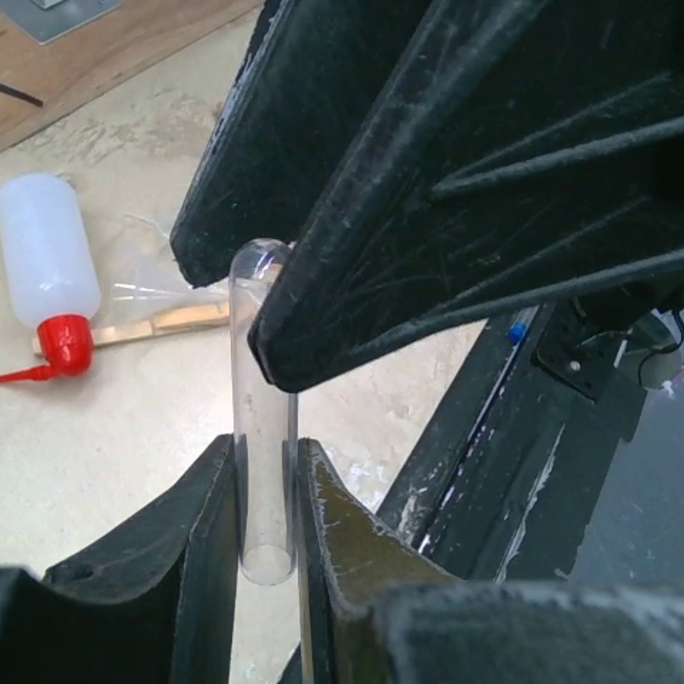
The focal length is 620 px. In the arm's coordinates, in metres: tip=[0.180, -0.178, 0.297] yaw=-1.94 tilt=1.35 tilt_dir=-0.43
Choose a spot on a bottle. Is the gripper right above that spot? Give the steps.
Bottle: pixel (46, 252)
Spot straight below the gripper: (269, 446)
Offset right in the image ~ -0.111 m
Offset up in the image ~ 0.205 m
Image right, in the arm's axes = (cos(yaw), sin(yaw)) = (cos(-1.94), sin(-1.94)) = (-0.361, -0.933)
Image up, in the arm's axes = (-sin(yaw), cos(yaw)) = (0.933, -0.361)
Move = offset right * image right + offset up * image up = -0.111 * (-0.361, -0.933) + 0.205 * (0.933, -0.361) = (0.231, 0.030) m
Goal = tip + move = (0.180, -0.178) + (0.231, 0.030) = (0.411, -0.148) m
Length of the move = sqrt(0.231**2 + 0.030**2) = 0.233 m
Lined up (within 0.02 m)? 0.233 >= 0.02, so no
